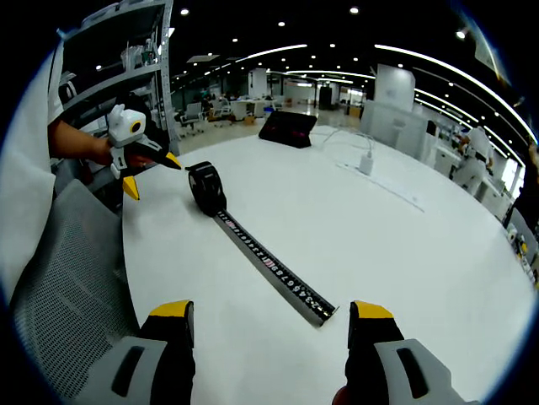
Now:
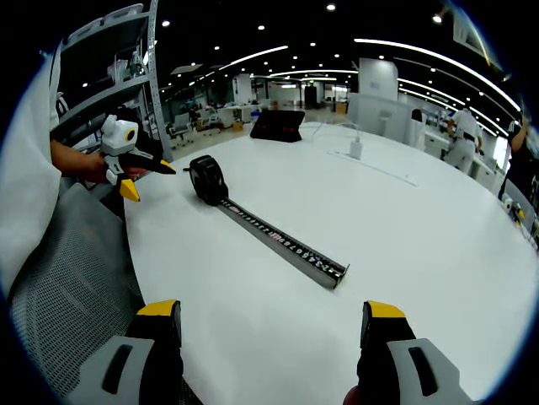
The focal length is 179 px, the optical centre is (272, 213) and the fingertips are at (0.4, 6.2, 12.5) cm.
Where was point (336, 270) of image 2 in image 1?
[325, 309]
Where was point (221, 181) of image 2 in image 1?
[219, 192]
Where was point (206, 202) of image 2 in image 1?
[203, 211]
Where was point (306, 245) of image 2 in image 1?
[298, 278]
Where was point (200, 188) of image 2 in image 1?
[198, 196]
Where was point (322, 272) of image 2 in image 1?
[311, 310]
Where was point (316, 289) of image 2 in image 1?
[303, 324]
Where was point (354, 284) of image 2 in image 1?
[341, 321]
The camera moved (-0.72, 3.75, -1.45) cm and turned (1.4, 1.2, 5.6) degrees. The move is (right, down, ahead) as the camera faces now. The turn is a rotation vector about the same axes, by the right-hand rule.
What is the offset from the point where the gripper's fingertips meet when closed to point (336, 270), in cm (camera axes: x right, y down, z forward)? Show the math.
Same point in image 1: (325, 309)
Lens distortion: too large to triangulate
Depth ~ 17.9 cm
Right of the camera ~ 7.0 cm
Down from the camera ~ 6.1 cm
Offset = (right, down, depth) - fingertips = (7.0, 6.1, 17.9) - (0.4, 6.2, 12.5) = (6.6, -0.1, 5.4) cm
Between the fingers? no
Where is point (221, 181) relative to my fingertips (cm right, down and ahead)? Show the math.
Same point in image 1: (219, 192)
Lens distortion: small
Without the rotation = (219, 192) rotated by (-1.4, -1.2, -5.6) degrees = (213, 202)
Disparity in y = 202 - 181 = 21 px
Pixels from centre = 202 - 213 = -11 px
Depth = (focal length * move down - pixels from centre * move ahead) / disparity = (179 * 3.75 - (-11) * (-1.45)) / 21 = (671.25 - 15.95) / 21 = 655.3 / 21 = 31.2 cm
Right of the camera ~ -9.3 cm
Down from the camera ~ -5.8 cm
Offset = (right, down, depth) - fingertips = (-9.3, -5.8, 31.2) - (0.4, 6.2, 12.5) = (-9.7, -12.0, 18.7) cm
Between the fingers? no
